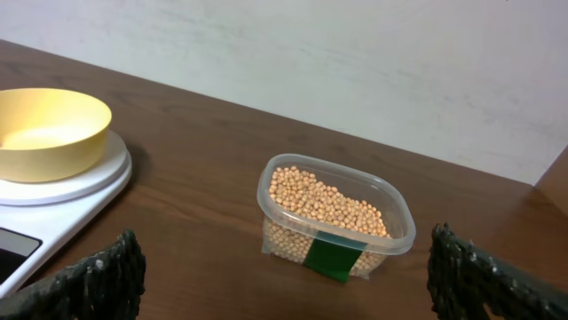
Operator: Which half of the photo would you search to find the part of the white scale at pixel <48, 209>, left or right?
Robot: left
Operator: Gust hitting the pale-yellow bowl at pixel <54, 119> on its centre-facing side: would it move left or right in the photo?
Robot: left
